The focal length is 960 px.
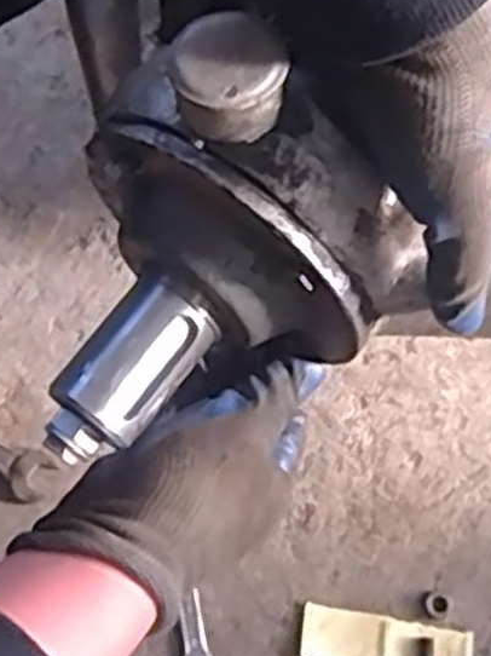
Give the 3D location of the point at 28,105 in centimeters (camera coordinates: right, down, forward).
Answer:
(-16.9, -17.3, 74.3)

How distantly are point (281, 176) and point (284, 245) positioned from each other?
2.7 cm

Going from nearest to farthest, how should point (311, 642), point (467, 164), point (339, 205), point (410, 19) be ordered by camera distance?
point (410, 19), point (467, 164), point (339, 205), point (311, 642)

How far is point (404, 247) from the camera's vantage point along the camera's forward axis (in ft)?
1.33

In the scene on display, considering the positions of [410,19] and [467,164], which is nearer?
[410,19]

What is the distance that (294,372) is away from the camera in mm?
465

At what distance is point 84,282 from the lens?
0.70 m

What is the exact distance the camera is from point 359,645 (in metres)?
0.63

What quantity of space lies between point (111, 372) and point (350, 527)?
29.2cm

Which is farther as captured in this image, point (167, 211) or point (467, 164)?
point (167, 211)

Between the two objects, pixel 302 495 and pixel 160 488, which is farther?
pixel 302 495

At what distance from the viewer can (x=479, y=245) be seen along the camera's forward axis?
0.36 meters

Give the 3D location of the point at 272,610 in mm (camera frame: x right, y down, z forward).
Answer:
(18, 181, 634)

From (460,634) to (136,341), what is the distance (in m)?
0.34

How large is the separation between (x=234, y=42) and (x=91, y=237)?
0.39m

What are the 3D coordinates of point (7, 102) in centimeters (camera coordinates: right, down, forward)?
(-18.4, -17.5, 74.2)

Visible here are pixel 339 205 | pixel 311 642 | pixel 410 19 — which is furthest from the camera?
pixel 311 642

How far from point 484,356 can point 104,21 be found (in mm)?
367

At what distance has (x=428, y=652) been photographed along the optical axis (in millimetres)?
621

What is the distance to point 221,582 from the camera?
0.64m

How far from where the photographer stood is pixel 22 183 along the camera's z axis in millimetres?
725

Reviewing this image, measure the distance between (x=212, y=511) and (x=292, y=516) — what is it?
247 mm

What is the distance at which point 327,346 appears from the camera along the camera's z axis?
45.6 centimetres
